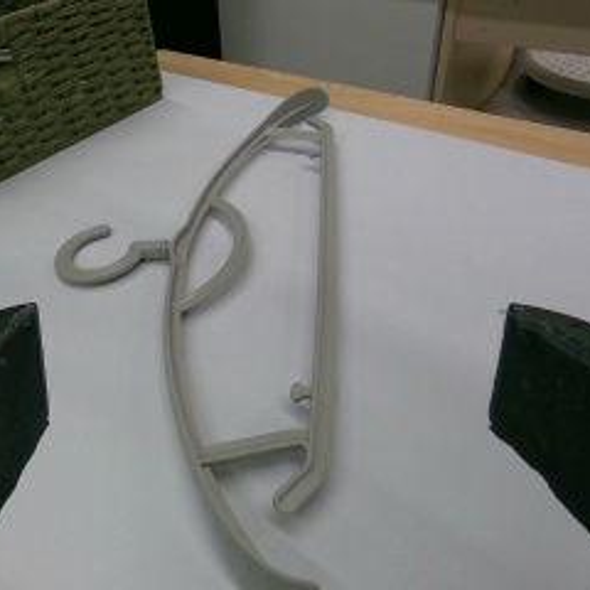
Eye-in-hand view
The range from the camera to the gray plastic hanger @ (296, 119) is 47.2 cm.
